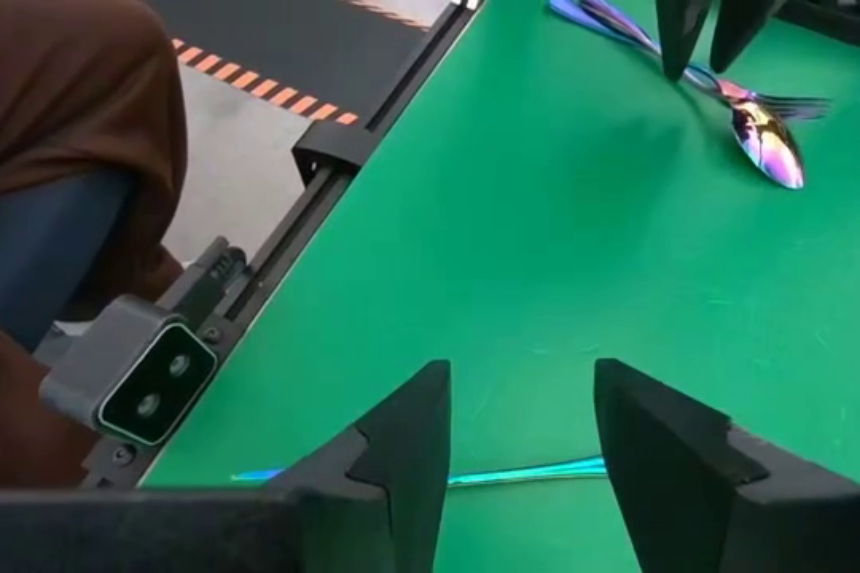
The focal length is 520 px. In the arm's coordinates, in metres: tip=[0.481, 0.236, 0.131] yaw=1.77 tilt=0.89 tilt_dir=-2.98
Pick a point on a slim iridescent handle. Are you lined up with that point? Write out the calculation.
Slim iridescent handle: pixel (505, 476)
Where the gripper would land if it went straight down: (483, 481)
Error right in the image ~ 0.010 m
Error up in the image ~ 0.002 m
Image right, in the arm's axes = (cos(yaw), sin(yaw)) = (cos(1.77), sin(1.77)) = (-0.198, 0.980)
Image up, in the arm's axes = (-sin(yaw), cos(yaw)) = (-0.980, -0.198)
Move = error right * image right + error up * image up = 0.010 * (-0.198, 0.980) + 0.002 * (-0.980, -0.198) = (-0.004, 0.009) m
New position = tip + move = (0.481, 0.236) + (-0.004, 0.009) = (0.477, 0.245) m
Length of the move = sqrt((-0.004)**2 + 0.009**2) = 0.010 m
Lined up (within 0.02 m)? 0.010 < 0.02, so yes
